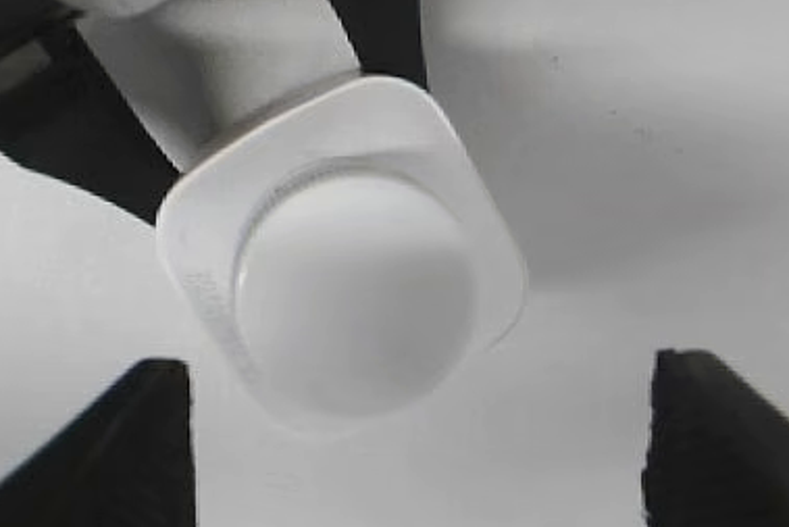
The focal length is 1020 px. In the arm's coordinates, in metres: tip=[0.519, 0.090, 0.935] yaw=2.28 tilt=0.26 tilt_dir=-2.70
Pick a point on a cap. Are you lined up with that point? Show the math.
Cap: pixel (354, 284)
Going straight down, the gripper lands at: (405, 337)
Offset right in the picture ≈ -0.008 m
Offset up in the picture ≈ 0.009 m
Picture right, in the arm's axes = (cos(yaw), sin(yaw)) = (cos(2.28), sin(2.28)) = (-0.651, 0.759)
Picture up, in the arm's axes = (-sin(yaw), cos(yaw)) = (-0.759, -0.651)
Move = offset right · picture right + offset up · picture up = -0.008 · (-0.651, 0.759) + 0.009 · (-0.759, -0.651) = (-0.002, -0.012) m
Goal = tip + move = (0.519, 0.090) + (-0.002, -0.012) = (0.517, 0.078) m
Length of the move = √((-0.002)² + (-0.012)²) = 0.012 m
Lined up (within 0.02 m)? 0.012 < 0.02, so yes
